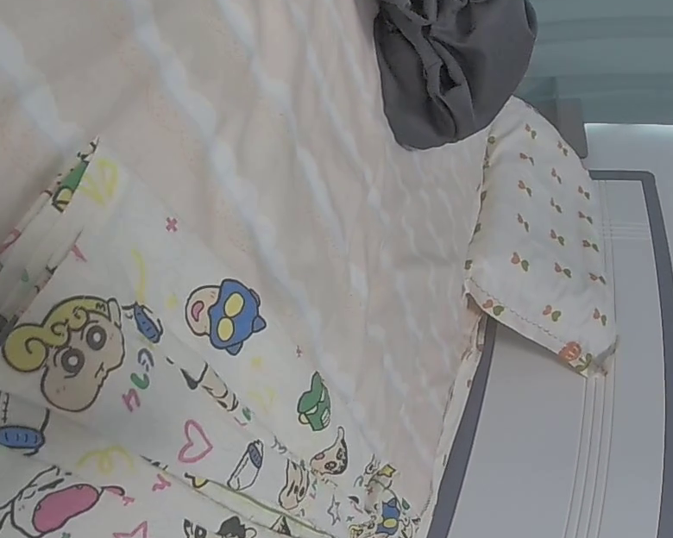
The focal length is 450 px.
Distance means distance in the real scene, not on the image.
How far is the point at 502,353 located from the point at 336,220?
31.13 inches

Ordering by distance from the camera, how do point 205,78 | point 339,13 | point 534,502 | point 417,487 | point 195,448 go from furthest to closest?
point 534,502, point 417,487, point 339,13, point 205,78, point 195,448

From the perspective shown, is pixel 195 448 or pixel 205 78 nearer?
pixel 195 448

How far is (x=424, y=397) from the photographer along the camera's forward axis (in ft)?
2.10

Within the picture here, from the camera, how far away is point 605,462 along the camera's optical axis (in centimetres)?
77.3

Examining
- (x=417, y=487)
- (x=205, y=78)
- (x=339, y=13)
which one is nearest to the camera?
(x=205, y=78)

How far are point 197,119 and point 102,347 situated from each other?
0.460 ft

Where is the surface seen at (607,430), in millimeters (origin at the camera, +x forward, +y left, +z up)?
(817, -558, -299)

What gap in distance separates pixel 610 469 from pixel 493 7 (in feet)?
2.63

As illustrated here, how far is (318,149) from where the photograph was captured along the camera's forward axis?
34.9 cm

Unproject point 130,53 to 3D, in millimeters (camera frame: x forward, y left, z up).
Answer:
(192, 93, 107)

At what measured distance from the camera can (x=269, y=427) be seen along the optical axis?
0.29m

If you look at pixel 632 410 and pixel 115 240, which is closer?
pixel 115 240

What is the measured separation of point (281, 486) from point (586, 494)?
0.75 m

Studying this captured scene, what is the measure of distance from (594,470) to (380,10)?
0.84 m

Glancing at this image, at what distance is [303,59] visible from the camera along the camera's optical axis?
1.095 ft

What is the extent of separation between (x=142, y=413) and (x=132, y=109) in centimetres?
14.1

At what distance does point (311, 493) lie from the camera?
30.3cm

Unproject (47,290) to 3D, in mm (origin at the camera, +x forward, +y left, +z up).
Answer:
(130, 95, -5)

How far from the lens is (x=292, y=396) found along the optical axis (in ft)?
0.97

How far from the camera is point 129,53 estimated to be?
0.19 metres

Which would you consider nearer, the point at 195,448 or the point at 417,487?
the point at 195,448

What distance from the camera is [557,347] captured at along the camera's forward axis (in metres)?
0.91
